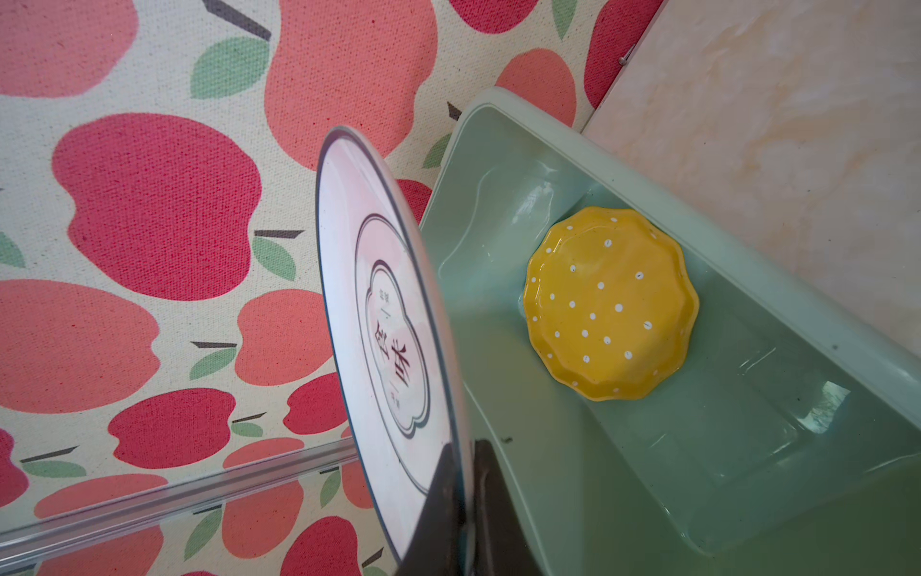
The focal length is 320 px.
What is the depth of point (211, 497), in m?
0.557
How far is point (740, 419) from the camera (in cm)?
27.3
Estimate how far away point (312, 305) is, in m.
0.429
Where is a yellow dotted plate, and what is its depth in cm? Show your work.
Position in the image: (612, 305)
Endpoints: (523, 299), (698, 311)
Span in pixels = sqrt((698 - 523)^2 + (311 - 299)^2) = 175 px
Actual span ≈ 19.6 cm
Distance from the camera = focal length * actual span / span in pixels = 320 * 19.6 / 175 = 35.8 cm
